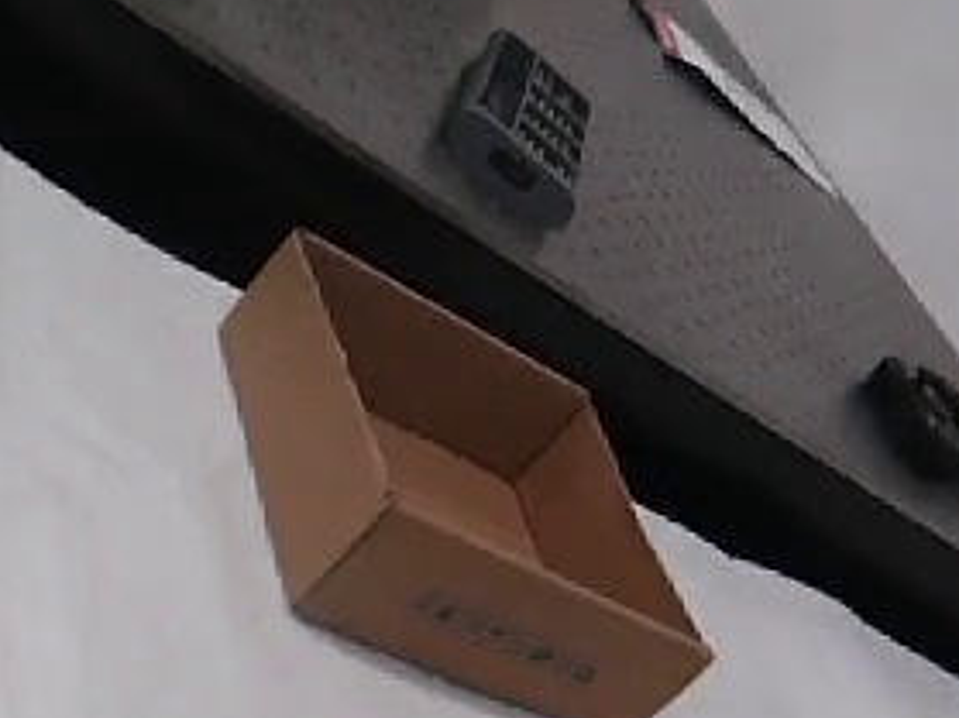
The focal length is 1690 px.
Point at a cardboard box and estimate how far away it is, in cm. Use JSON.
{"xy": [462, 451], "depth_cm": 65.0}
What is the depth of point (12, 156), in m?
0.630
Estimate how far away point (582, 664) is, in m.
0.543
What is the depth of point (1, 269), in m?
0.525
